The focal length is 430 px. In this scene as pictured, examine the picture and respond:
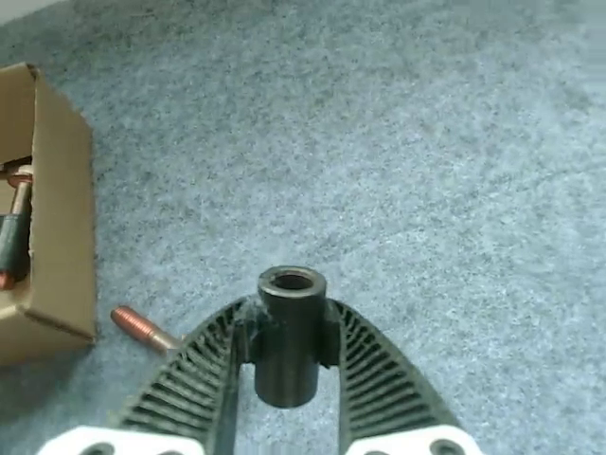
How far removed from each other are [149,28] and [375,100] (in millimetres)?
185

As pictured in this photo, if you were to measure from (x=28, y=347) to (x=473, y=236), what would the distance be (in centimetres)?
21.2

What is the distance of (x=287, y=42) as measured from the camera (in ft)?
0.945

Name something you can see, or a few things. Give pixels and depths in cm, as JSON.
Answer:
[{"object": "cardboard box", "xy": [58, 199], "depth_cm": 21.2}]

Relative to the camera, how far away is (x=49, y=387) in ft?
0.665

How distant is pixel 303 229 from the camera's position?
0.221 meters

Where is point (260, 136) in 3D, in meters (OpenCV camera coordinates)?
(-0.032, -0.054, 0.254)

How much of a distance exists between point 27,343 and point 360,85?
219 millimetres

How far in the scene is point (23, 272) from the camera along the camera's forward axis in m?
0.226

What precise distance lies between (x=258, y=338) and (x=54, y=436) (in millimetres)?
144

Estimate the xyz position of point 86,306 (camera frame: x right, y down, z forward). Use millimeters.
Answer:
(-111, 38, 209)

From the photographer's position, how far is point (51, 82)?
1.003 ft

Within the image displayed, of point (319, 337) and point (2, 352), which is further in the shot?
point (2, 352)

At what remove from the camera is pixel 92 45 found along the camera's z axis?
1.046 feet

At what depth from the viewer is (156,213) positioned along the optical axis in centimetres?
23.9

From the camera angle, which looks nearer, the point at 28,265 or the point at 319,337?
the point at 319,337

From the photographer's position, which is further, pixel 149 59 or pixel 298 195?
pixel 149 59

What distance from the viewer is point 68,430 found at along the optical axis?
192 millimetres
